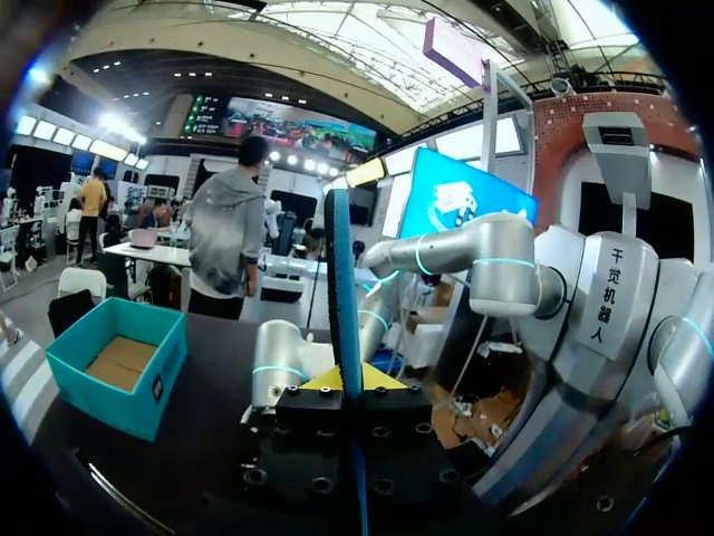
### which one is more distant the surface at column 460, row 219 or the surface at column 451, row 238
the surface at column 460, row 219

### If you stretched a string from the surface at column 451, row 238 straight to the surface at column 195, row 371, how long would it be? No need to be exact.
733 millimeters

### Give the depth of the surface at column 228, row 231 relative to the camera. No need to be exact.
1127 millimeters

### I need to know which is nearer the camera, the surface at column 189, row 317 or the surface at column 195, row 371.
the surface at column 195, row 371

### in the picture how much farther away the surface at column 276, row 83 is than the surface at column 269, row 351
No need to be exact.
3671 millimeters

